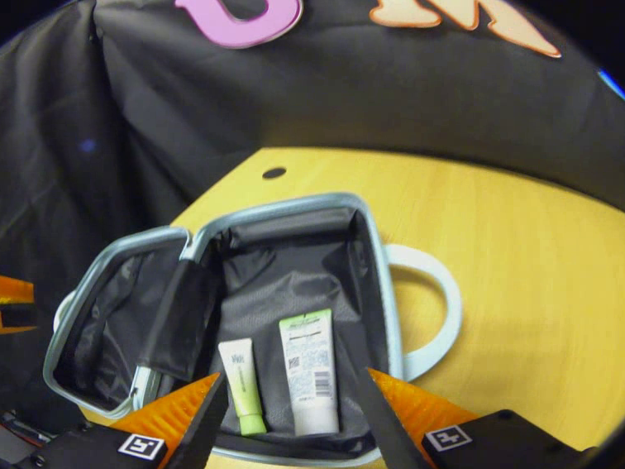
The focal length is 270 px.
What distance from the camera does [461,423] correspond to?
6.6cm

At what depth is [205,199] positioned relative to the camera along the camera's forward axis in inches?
22.62

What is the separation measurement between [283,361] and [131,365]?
0.580 feet

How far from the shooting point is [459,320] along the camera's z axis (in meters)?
0.196

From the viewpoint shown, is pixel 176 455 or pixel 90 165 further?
pixel 90 165

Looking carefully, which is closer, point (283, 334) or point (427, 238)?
point (283, 334)

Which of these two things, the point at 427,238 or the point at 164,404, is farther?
the point at 427,238

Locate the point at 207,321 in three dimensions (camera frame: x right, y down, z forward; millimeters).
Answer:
(-121, 112, 272)

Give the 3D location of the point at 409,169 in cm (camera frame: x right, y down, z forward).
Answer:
(19.0, -14.9, 48.0)

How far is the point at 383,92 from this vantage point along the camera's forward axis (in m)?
0.404

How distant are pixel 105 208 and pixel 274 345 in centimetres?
83.0

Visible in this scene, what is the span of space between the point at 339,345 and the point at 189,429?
18.5cm

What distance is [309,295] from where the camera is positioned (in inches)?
11.44

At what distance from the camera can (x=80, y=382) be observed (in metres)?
0.195

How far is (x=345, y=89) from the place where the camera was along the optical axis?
425 millimetres

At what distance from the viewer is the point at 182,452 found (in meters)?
0.050

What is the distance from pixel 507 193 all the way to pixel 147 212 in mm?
1043

